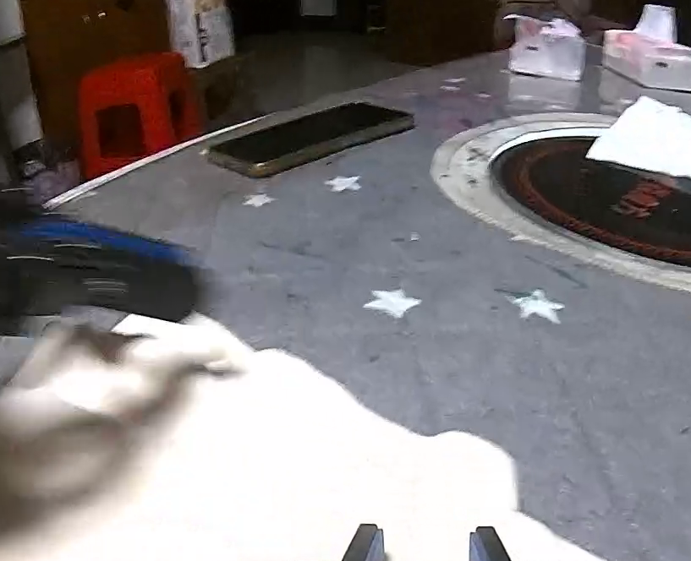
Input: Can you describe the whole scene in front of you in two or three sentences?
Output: I see a grey table with a phone-like device lying near its far edge, a dark round panel with a pale rim, and two tissue containers further back. A large, overexposed cream-white shape fills the lower left, with a blurry black and blue object above it. Beyond the table are a red plastic stool and a dim room.
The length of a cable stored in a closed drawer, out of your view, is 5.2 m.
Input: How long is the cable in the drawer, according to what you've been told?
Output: 5.2 m
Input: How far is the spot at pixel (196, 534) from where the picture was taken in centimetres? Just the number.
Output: 18.0
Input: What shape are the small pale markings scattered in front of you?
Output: Five-pointed stars
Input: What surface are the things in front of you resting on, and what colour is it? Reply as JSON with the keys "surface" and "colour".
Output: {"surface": "table", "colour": "grey"}
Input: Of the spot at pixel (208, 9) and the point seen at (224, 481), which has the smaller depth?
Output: point seen at (224, 481)
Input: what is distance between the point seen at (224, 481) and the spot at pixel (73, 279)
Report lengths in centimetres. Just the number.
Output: 8.7
